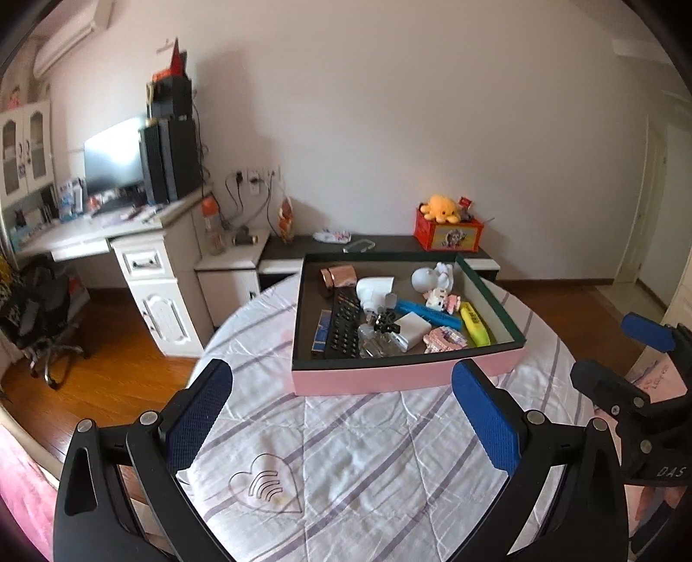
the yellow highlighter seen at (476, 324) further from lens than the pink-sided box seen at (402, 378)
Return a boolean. True
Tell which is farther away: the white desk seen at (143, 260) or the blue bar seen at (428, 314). Of the white desk seen at (143, 260) and the blue bar seen at (428, 314), the more remote from the camera is the white desk.
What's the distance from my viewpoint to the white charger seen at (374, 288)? Along the camera's viewing axis, the white charger seen at (374, 288) is 37.2 centimeters out.
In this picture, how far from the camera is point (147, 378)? The z-distance from the camera to point (147, 378) is 101.6 centimeters.
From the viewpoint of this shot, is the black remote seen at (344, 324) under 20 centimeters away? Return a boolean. False
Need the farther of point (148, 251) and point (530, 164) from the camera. Of point (148, 251) and point (530, 164), the one sitting further away is point (530, 164).
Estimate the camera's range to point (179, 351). From the viewpoint of this photo, point (179, 351) is 113.5 centimeters away.
